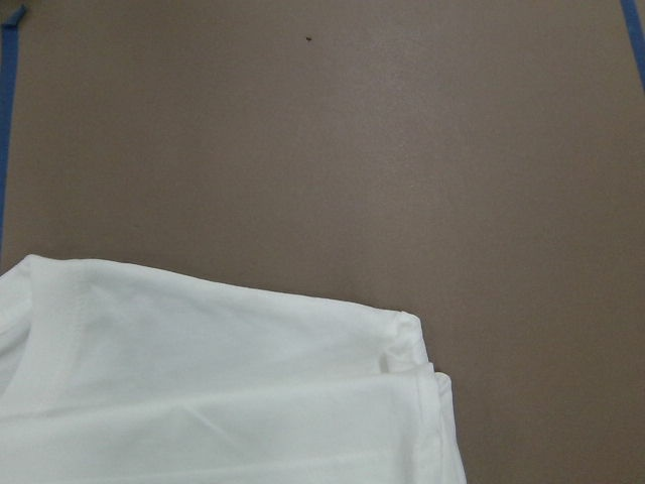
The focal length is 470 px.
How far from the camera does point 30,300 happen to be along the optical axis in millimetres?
251

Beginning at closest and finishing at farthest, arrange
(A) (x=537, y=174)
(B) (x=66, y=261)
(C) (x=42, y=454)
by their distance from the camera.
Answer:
1. (C) (x=42, y=454)
2. (B) (x=66, y=261)
3. (A) (x=537, y=174)

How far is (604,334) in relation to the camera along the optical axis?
0.258 m

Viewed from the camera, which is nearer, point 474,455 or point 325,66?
point 474,455

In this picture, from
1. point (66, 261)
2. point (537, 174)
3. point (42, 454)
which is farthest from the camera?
point (537, 174)

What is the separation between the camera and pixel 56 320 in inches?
9.82

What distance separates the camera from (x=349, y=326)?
0.253m

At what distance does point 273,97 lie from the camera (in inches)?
11.34

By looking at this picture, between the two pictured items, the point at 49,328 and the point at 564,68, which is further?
the point at 564,68

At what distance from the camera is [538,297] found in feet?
0.861

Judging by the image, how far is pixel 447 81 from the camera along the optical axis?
295 millimetres

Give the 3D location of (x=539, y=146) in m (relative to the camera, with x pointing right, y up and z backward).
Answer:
(0.132, 0.058, -0.286)

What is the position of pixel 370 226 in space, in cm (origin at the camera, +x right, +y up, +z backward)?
(2.7, 0.8, -27.0)

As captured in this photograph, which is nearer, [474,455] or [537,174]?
[474,455]

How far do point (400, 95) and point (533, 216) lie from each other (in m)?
0.109

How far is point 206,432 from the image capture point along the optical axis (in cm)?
23.8

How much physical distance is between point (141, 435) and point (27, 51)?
0.794 ft

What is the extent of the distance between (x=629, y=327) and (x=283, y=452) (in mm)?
202

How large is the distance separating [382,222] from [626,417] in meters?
0.167

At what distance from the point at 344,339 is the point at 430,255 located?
0.069 m

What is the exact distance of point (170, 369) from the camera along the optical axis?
9.65 inches

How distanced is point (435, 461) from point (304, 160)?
0.576ft

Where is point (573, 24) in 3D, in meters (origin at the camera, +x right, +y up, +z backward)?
(0.166, 0.144, -0.309)
